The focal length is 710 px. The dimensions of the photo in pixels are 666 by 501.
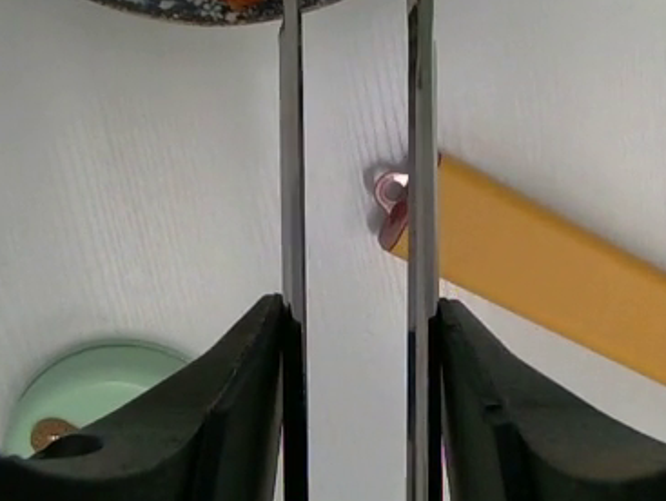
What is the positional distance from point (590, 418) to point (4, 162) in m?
0.30

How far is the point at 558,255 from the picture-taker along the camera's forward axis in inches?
12.80

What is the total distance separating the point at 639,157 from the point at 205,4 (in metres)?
0.22

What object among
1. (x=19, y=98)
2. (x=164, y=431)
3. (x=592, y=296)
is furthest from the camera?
(x=592, y=296)

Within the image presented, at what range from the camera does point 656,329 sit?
34.1cm

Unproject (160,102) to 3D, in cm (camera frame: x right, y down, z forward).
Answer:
(-7.6, -6.6, 31.5)

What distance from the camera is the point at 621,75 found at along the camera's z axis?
1.077 ft

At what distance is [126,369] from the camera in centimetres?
33.4

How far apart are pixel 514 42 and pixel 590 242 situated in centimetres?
10.0

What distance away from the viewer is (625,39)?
0.32m

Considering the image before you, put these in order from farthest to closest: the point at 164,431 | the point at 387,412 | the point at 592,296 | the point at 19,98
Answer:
the point at 387,412, the point at 592,296, the point at 19,98, the point at 164,431

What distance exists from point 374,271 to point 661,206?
151 mm

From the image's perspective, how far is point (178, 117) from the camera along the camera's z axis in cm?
31.7

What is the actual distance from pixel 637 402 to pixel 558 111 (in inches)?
6.69

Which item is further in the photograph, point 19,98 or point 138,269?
point 138,269

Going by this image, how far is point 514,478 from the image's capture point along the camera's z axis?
0.07 meters

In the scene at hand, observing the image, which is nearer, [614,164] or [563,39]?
[563,39]

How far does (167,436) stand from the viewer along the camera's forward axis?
0.259 feet

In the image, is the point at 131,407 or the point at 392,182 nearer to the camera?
the point at 131,407

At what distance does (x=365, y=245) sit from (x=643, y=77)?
0.16 meters

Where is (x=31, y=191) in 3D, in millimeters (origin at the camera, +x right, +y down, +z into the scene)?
(-134, -27, 322)

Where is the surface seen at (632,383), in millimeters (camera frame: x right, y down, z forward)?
(164, 73, 379)

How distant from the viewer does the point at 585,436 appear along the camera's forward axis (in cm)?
7.7
